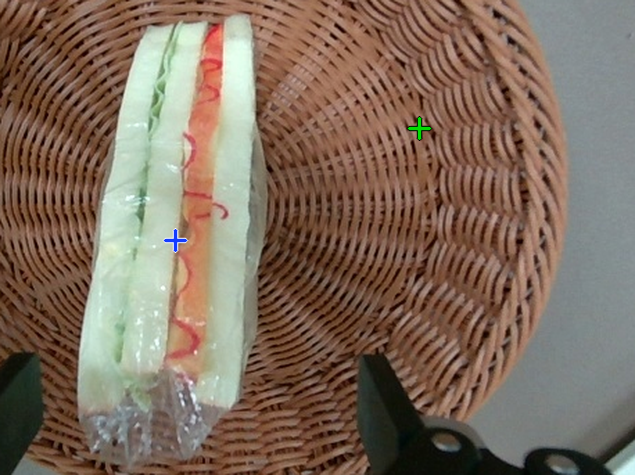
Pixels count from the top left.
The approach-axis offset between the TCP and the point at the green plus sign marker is 0.092 m.
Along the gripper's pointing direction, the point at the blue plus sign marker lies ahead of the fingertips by 0.014 m.
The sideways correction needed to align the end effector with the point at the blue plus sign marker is 0.009 m left.
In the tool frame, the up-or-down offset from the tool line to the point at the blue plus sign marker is 0.035 m up.
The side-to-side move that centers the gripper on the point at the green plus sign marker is 0.093 m right.
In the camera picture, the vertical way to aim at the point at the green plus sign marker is up.
